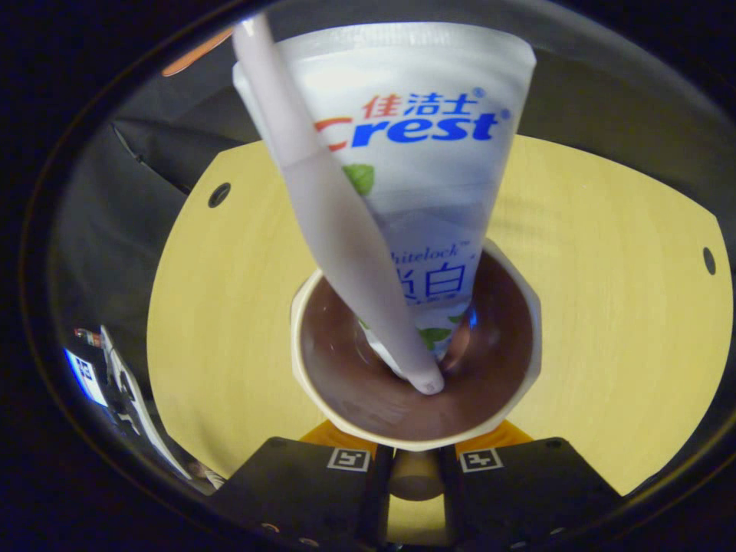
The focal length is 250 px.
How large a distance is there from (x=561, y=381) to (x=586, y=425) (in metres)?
0.078

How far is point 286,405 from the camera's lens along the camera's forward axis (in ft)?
0.774

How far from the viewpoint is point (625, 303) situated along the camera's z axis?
167mm

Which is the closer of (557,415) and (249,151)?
(557,415)

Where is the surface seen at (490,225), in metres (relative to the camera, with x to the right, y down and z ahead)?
(0.124, -0.062, 0.236)

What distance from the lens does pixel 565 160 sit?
23.8cm

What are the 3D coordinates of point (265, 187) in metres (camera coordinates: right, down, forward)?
(-0.161, -0.155, 0.345)

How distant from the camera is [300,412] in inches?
9.02

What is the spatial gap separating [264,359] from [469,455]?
10.17 inches

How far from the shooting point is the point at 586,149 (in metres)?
0.233

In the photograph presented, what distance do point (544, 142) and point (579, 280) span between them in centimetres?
24.6

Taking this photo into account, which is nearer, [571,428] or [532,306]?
[532,306]

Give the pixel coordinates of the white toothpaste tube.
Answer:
[422,184]

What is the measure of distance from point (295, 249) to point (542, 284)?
27.1 cm

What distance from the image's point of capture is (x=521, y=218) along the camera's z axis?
23.0 centimetres

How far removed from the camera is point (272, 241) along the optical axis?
303 mm

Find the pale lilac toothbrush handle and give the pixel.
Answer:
(338, 230)

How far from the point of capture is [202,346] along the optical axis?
11.55 inches

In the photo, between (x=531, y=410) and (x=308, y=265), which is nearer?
(x=531, y=410)
